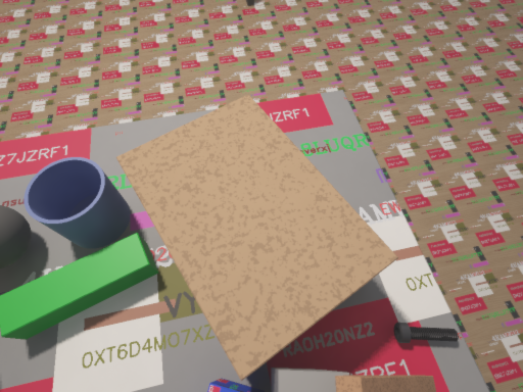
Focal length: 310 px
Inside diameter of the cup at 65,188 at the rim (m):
0.06
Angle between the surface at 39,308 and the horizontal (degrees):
0
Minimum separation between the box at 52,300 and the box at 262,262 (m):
0.02
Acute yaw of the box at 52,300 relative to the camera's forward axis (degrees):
60
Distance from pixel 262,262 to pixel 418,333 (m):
0.15
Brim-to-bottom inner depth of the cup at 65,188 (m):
0.06
